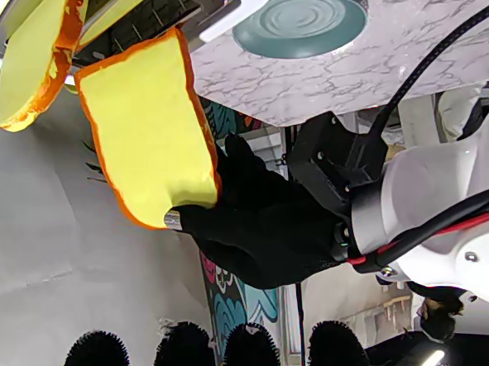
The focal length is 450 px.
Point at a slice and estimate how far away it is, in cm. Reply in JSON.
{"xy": [154, 142], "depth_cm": 33.1}
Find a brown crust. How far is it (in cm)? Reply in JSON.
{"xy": [98, 66], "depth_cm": 32.5}
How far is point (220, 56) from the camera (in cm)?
72.9
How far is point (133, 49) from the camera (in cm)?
31.0
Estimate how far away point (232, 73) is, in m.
0.811
